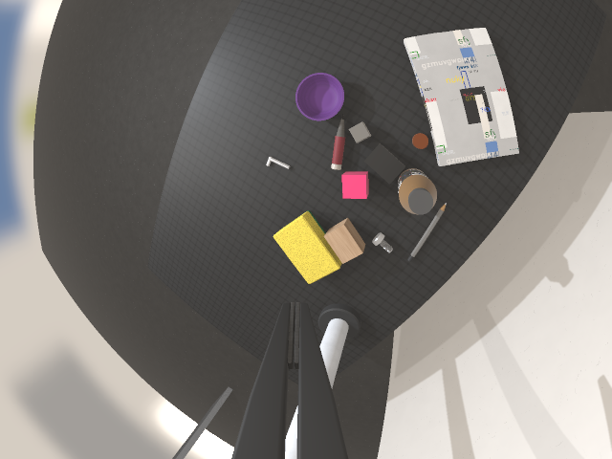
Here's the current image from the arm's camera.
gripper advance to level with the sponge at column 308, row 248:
0.272 meters
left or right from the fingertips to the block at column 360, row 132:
right
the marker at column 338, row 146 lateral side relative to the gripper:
right
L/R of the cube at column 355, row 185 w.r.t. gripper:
right
